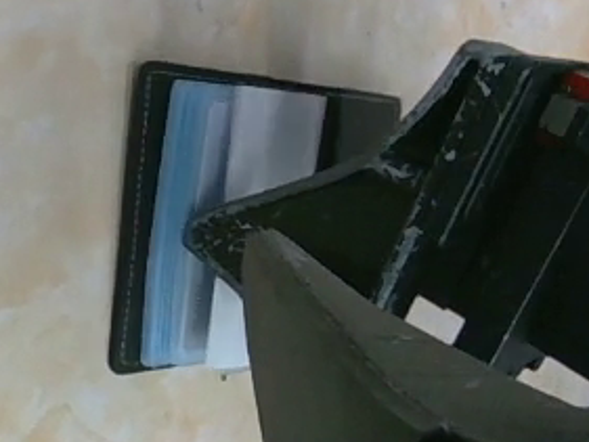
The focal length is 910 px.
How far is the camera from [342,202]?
0.875ft

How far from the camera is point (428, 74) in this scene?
17.34 inches

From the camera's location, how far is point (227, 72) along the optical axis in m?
0.323

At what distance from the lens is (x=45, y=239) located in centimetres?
27.2

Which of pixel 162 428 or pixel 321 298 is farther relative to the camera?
pixel 162 428

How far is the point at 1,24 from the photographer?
24.9 cm

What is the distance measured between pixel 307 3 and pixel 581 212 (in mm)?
156

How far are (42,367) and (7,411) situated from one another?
17 mm

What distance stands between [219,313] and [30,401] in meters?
0.077

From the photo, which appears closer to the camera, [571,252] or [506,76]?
[506,76]

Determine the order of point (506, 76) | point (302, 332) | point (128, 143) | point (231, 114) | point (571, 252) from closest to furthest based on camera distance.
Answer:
1. point (302, 332)
2. point (506, 76)
3. point (571, 252)
4. point (128, 143)
5. point (231, 114)

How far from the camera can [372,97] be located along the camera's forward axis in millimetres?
389

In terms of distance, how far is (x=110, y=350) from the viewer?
0.980 ft

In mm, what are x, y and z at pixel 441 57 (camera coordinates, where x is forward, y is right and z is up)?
(449, 67, 78)

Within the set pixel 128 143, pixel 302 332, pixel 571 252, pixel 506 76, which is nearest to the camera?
pixel 302 332

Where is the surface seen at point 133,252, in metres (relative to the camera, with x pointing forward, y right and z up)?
(0.295, -0.053, -0.010)

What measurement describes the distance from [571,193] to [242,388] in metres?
0.160

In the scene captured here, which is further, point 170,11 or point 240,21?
point 240,21

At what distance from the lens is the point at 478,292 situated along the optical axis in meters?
0.254

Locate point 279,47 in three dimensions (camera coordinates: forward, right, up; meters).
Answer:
(0.352, -0.006, 0.067)

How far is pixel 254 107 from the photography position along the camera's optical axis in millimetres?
327

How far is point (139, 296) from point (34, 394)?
47 millimetres
